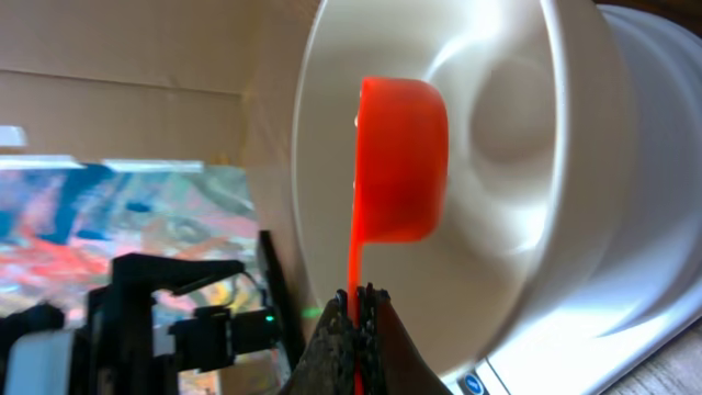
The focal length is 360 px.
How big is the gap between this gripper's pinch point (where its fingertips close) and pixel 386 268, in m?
0.097

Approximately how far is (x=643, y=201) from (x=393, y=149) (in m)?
0.078

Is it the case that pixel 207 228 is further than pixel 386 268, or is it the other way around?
pixel 207 228

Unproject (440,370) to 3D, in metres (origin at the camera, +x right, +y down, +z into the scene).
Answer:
(0.027, 0.050, 0.102)

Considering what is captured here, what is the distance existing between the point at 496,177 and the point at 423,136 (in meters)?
0.076

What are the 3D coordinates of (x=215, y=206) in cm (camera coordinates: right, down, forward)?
(-40.0, 3.3, 107.6)

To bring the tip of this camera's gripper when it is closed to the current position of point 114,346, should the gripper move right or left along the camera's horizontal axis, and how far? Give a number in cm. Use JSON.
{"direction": "left", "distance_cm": 14.9}

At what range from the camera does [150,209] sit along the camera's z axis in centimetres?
100.3

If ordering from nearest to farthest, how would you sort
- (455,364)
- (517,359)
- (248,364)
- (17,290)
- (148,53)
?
(455,364), (517,359), (248,364), (148,53), (17,290)

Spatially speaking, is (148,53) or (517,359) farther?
(148,53)

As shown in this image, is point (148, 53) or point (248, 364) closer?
point (248, 364)

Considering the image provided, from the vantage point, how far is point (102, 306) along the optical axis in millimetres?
235

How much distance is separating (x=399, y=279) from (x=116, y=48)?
0.832 metres

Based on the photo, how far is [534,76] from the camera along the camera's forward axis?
0.447 feet

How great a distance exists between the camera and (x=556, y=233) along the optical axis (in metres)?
0.071

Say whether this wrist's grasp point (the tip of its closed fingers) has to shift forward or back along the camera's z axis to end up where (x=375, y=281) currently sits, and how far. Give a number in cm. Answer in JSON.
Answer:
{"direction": "forward", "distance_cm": 9.0}

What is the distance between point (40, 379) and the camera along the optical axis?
0.551ft

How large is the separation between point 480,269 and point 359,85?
4.62 inches

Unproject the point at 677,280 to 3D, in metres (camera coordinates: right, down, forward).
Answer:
(0.103, 0.026, 0.111)

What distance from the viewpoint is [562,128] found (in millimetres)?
66

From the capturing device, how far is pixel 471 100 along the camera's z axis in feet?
0.549

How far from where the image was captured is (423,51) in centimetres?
18.5

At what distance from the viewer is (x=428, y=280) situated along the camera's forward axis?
17.6cm

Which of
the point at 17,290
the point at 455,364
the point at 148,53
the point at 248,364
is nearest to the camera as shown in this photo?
the point at 455,364

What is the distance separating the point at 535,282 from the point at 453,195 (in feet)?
0.367

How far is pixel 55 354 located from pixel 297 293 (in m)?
0.393

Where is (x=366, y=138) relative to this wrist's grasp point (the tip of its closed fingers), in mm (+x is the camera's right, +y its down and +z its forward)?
(5, -50, 2)
